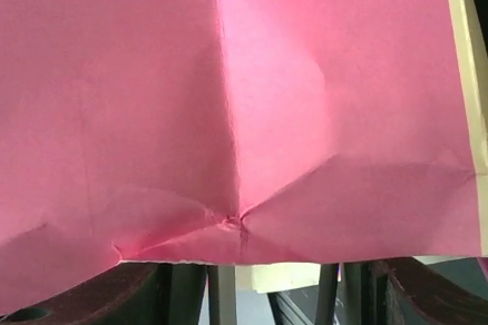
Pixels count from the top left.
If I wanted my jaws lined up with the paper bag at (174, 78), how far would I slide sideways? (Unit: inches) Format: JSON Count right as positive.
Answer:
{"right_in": -0.8}
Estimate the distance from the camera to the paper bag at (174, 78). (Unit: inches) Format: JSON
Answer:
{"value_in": 4.3}
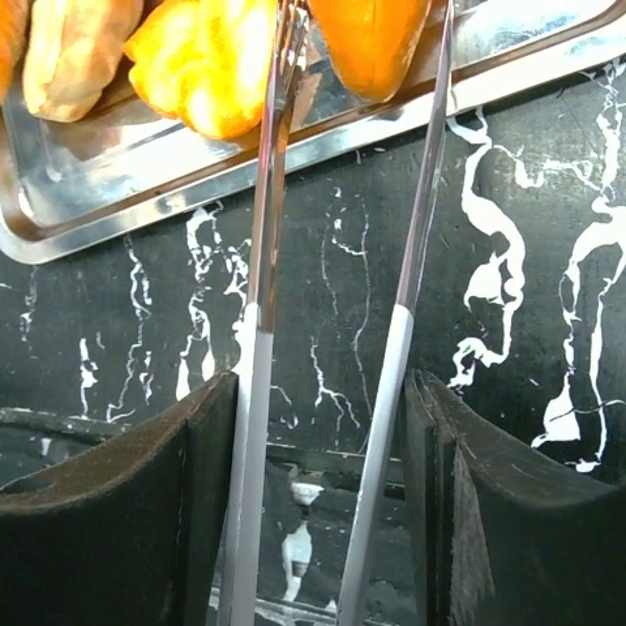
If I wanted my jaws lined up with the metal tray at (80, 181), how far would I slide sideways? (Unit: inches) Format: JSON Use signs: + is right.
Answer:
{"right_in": -5.2}
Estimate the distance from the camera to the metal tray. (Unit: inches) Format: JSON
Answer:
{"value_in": 11.6}
